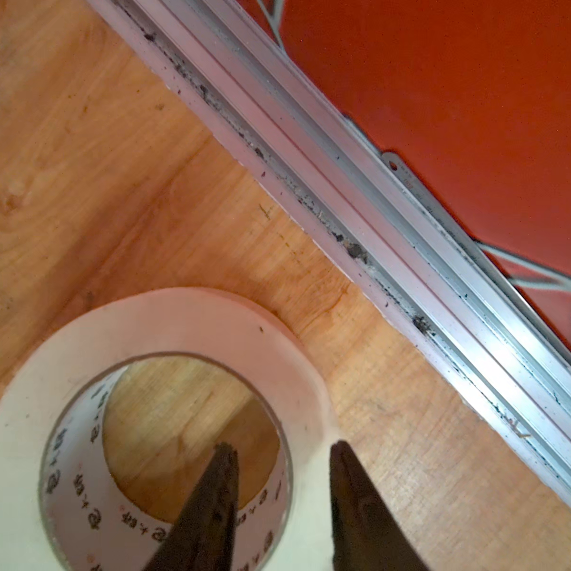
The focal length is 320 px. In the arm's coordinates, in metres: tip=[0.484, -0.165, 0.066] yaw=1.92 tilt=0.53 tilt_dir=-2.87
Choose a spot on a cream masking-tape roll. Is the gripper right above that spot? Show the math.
Cream masking-tape roll: pixel (59, 516)
Where the gripper would land: (284, 449)
Error right in the image ≈ -0.072 m
Error up in the image ≈ -0.020 m
Image right, in the arm's axes = (cos(yaw), sin(yaw)) = (cos(1.92), sin(1.92)) = (-0.342, 0.940)
Image up, in the arm's axes = (-sin(yaw), cos(yaw)) = (-0.940, -0.342)
Move = error right × image right + error up × image up = -0.072 × (-0.342, 0.940) + (-0.020) × (-0.940, -0.342) = (0.043, -0.061) m
New position = tip + move = (0.484, -0.165) + (0.043, -0.061) = (0.527, -0.226) m
Distance to move = √(0.043² + (-0.061)²) = 0.075 m
Lined up (within 0.02 m)? 0.075 ≥ 0.02, so no
